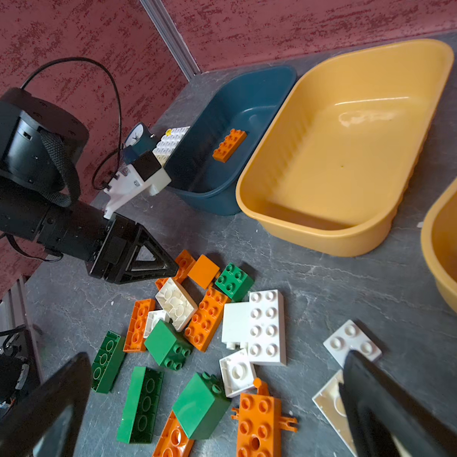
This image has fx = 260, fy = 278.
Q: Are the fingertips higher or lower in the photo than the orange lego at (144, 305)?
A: lower
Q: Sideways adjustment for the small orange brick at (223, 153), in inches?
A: right 0.6
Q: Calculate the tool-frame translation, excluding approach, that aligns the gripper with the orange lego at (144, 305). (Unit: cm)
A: left 10.0; down 17.5
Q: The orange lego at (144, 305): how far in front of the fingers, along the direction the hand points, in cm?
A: 21.9
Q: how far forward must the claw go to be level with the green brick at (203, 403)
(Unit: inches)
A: 3.0
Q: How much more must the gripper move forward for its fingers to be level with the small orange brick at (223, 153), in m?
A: 0.391
